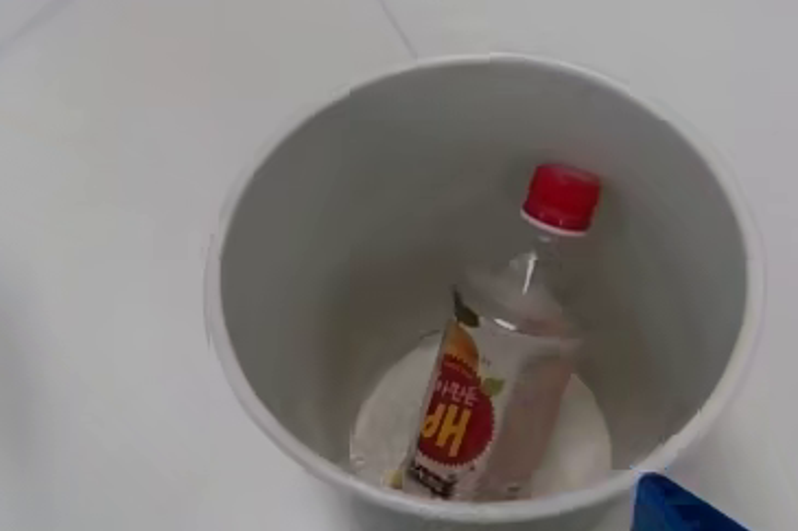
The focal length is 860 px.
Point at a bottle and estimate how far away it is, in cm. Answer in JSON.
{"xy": [499, 383], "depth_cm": 40.2}
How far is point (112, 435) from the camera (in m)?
0.56
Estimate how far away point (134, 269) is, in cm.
62.8
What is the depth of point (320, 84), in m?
0.70
